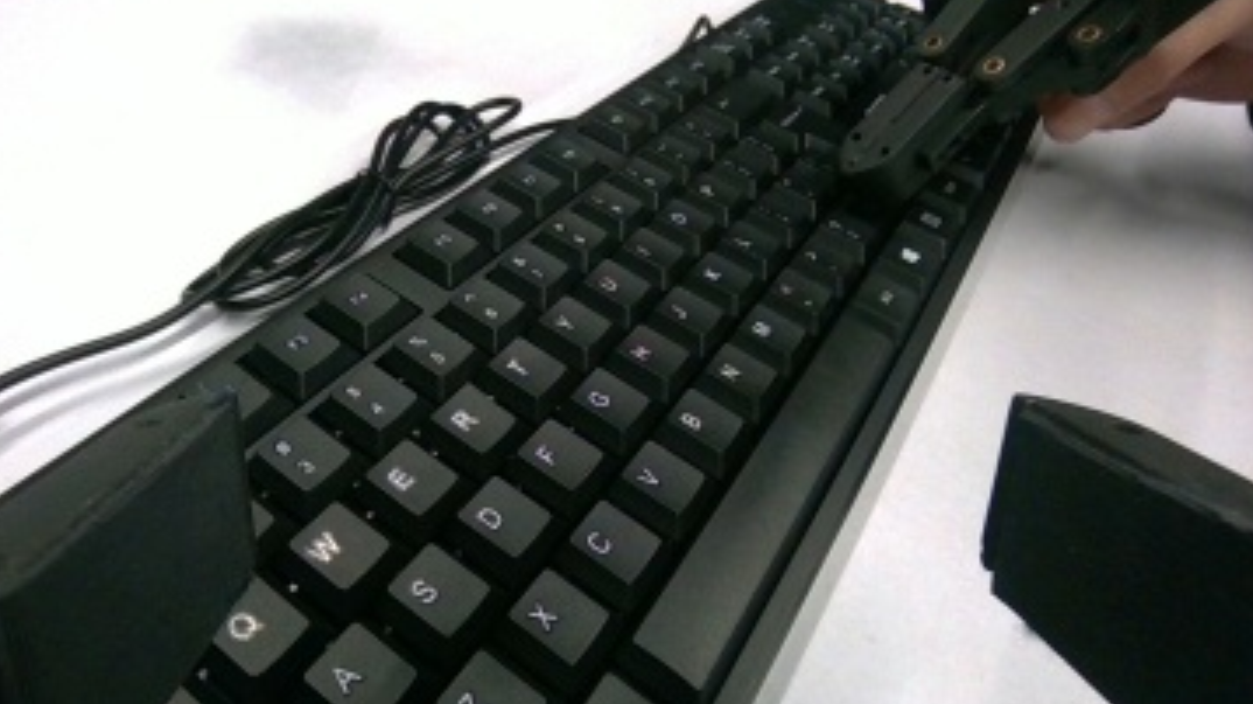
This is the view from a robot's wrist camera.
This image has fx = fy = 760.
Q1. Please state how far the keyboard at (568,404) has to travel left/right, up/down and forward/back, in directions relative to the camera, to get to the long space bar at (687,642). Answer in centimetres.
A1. Right 2.0 centimetres; down 4.1 centimetres; back 3.2 centimetres

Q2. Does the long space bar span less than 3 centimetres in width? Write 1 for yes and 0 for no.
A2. 1

